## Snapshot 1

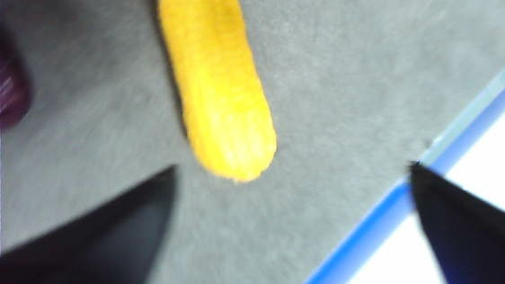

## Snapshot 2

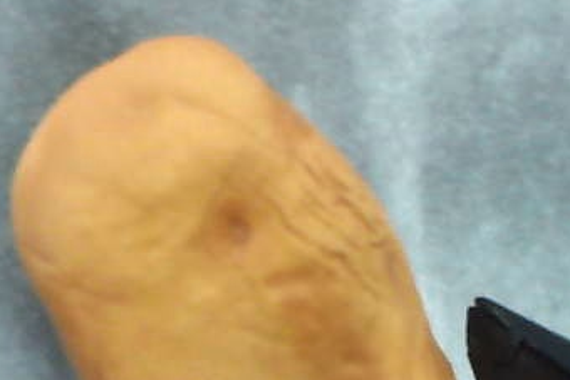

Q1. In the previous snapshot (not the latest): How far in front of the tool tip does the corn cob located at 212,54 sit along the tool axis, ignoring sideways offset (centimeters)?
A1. 8.2cm

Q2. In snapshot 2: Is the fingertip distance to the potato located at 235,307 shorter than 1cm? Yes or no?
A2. No

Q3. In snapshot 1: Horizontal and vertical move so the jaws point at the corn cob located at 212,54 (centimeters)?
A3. Left by 4.1cm, then up by 1.9cm

